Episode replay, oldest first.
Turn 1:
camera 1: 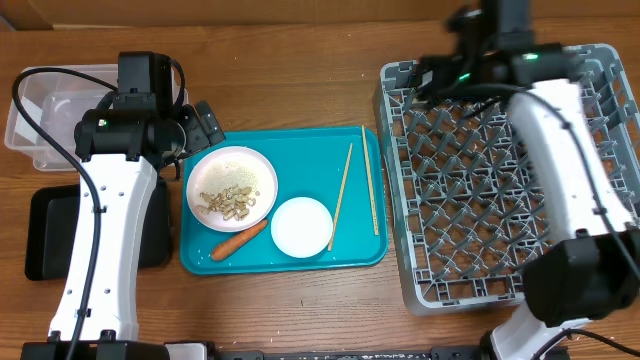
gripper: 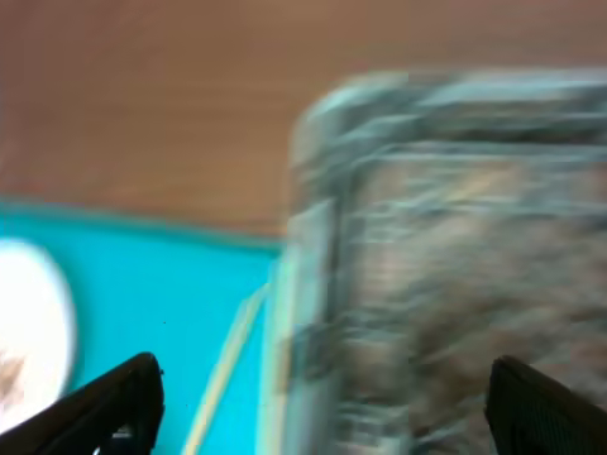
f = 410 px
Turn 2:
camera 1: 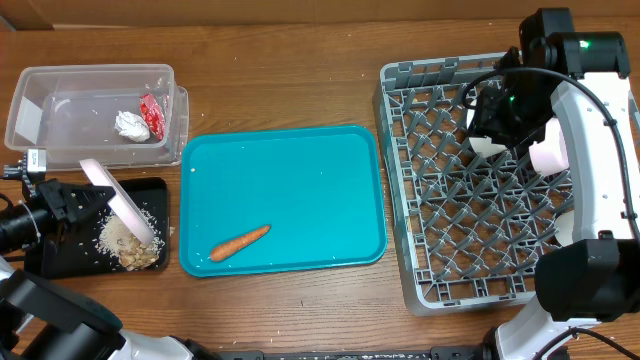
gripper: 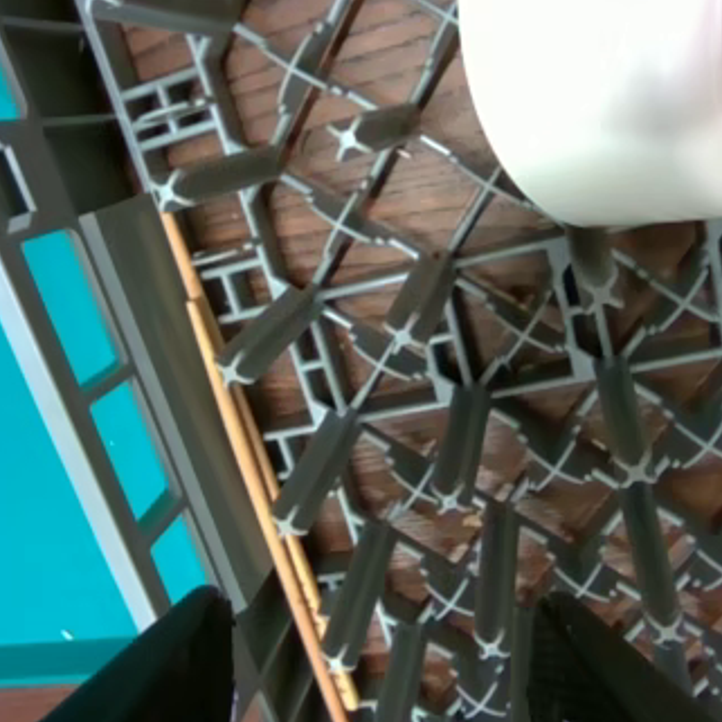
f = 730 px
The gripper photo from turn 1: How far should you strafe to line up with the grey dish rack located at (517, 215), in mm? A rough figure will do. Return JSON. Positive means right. {"right_mm": 126}
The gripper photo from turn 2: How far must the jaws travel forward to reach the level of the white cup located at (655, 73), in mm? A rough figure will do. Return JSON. {"estimate_mm": 72}
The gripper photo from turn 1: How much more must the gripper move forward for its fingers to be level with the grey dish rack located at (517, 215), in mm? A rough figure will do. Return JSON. {"estimate_mm": 175}
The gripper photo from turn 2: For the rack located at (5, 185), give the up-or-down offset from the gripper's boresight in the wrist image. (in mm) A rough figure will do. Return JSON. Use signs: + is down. {"down_mm": -29}
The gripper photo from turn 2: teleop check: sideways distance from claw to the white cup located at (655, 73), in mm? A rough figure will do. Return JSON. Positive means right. {"right_mm": 51}
